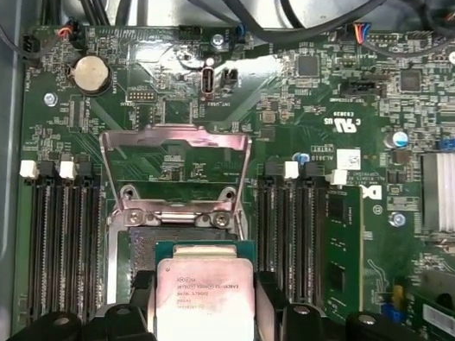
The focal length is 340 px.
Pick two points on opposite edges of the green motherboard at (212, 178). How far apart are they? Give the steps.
Real size: about 21.6 cm
Edges: (23, 178), (421, 178)
Apparent size = 421 - 23 = 398 px
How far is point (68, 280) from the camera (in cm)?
18.6
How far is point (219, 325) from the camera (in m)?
0.15
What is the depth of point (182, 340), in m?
0.15
